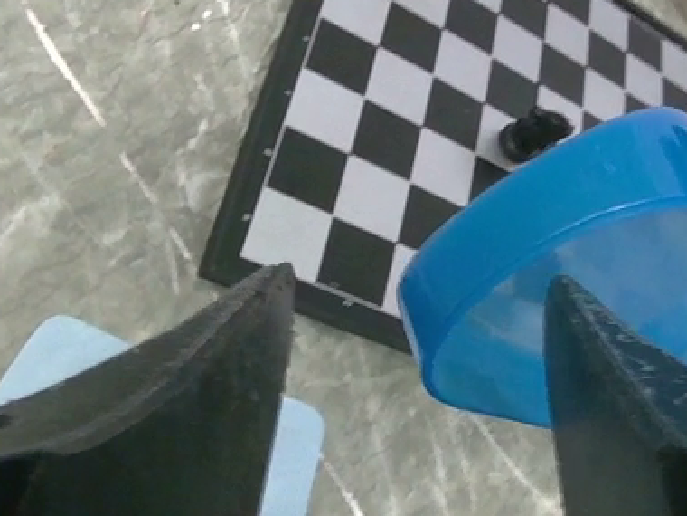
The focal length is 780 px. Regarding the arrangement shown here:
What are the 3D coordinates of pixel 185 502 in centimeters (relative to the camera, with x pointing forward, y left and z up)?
(9.7, 1.8, -2.8)

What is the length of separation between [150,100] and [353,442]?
0.607 ft

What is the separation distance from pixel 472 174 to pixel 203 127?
0.471 ft

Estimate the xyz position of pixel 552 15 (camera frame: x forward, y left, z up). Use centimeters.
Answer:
(49.4, -13.8, 16.1)

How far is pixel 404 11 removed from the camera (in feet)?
1.428

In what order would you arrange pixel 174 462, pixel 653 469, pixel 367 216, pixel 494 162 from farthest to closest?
pixel 494 162, pixel 367 216, pixel 174 462, pixel 653 469

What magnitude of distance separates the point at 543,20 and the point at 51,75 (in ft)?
0.979

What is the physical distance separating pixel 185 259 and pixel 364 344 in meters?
0.094

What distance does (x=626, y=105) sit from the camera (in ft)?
1.648

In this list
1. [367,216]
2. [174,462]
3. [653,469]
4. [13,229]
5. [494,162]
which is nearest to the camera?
[653,469]

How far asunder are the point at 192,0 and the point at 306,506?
251 mm

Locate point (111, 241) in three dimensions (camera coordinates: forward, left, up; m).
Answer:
(0.349, 0.098, 0.008)

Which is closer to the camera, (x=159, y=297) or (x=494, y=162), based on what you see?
(x=159, y=297)

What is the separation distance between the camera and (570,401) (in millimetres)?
118

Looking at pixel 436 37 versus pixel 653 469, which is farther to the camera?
pixel 436 37

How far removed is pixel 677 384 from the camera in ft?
0.292

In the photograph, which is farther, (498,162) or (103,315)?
(498,162)

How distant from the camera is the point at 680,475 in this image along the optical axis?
0.208 ft

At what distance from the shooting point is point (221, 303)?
0.418 ft

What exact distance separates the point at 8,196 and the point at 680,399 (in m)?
0.308

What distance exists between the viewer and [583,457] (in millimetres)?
109

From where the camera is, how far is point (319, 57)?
400mm

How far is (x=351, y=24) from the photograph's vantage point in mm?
416
